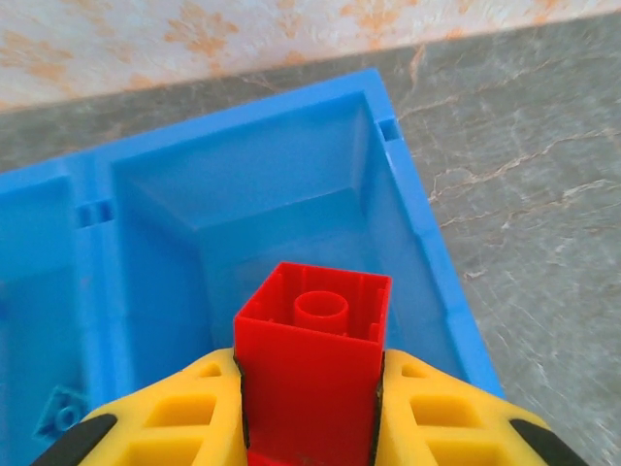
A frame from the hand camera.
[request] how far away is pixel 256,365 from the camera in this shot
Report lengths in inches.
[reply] About 3.3 in.
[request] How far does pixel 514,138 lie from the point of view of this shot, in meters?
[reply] 0.294 m.
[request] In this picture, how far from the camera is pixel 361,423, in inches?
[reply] About 3.1 in from the camera.
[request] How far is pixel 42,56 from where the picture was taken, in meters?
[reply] Roughly 0.315 m from the viewpoint.
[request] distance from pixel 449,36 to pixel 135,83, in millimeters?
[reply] Looks like 283 mm.
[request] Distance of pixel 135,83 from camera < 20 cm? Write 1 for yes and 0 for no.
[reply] 0
